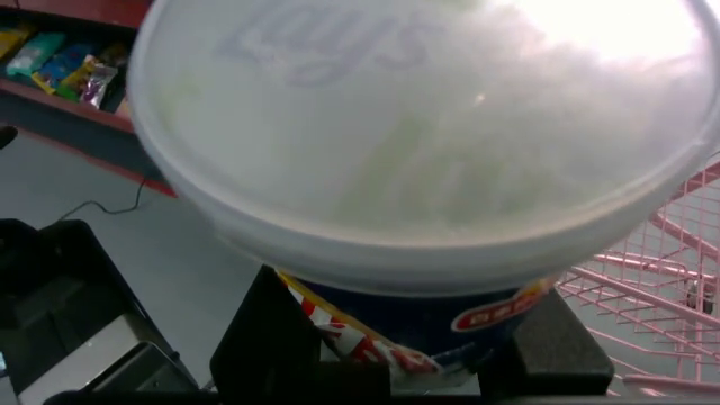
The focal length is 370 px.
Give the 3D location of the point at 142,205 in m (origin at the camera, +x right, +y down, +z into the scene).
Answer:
(-0.882, 0.014, 1.510)

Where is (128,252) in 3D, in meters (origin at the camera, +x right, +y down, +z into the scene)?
(-0.896, 0.199, 1.442)

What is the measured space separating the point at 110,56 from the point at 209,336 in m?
0.958

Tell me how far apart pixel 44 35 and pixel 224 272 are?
102.0cm

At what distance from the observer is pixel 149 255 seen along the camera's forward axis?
4.629ft

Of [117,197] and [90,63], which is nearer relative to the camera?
[90,63]

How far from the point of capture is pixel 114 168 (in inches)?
62.89

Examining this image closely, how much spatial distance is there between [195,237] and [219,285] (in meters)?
0.227

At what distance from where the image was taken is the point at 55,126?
1768 mm

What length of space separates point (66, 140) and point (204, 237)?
0.961 metres

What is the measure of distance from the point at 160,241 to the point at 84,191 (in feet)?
1.730

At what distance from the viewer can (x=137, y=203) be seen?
1.522 meters

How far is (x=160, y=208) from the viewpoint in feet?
4.855

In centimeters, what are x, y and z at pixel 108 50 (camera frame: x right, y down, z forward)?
(-81.4, -49.7, 120.2)

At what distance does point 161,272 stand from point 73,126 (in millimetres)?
946

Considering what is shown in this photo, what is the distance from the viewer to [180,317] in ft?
4.176

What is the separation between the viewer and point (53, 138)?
173.9 cm

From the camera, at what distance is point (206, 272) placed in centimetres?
131.1

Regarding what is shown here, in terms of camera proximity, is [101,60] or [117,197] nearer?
[101,60]

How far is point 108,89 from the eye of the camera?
3.613ft
